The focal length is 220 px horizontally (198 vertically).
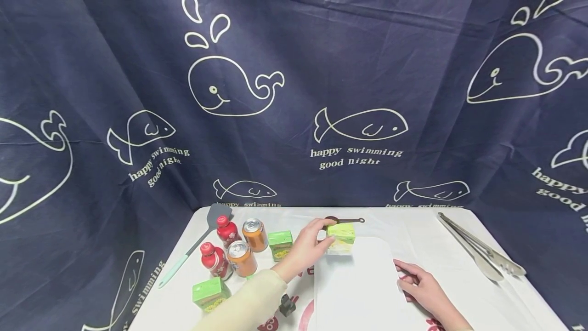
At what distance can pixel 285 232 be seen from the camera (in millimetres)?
608

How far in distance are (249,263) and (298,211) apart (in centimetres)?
26.7

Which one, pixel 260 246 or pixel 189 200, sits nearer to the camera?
pixel 260 246

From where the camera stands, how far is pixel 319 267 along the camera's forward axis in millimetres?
603

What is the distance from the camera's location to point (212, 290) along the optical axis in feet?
1.638

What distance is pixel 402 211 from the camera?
0.758m

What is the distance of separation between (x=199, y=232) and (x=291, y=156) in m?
0.524

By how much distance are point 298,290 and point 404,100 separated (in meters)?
0.589

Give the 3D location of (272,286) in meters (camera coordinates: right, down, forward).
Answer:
(-0.030, 0.249, 0.400)

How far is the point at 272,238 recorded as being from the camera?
589 millimetres

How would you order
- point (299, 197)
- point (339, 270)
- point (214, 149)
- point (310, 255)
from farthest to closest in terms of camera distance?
point (299, 197), point (214, 149), point (339, 270), point (310, 255)

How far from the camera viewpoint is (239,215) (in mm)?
811

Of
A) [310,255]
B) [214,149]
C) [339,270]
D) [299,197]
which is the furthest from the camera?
[299,197]

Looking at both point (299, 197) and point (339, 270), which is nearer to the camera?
point (339, 270)

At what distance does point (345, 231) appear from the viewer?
1.701ft

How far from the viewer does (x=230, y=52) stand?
0.457m

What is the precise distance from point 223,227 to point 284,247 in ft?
0.599

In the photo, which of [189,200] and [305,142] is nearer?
[305,142]

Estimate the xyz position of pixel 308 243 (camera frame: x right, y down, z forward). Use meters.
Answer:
(0.043, 0.191, 0.477)

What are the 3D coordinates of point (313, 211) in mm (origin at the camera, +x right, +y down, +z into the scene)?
(89, 188, 788)

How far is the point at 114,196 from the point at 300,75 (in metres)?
0.525

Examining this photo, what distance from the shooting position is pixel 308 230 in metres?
0.495

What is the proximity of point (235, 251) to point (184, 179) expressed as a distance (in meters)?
0.363
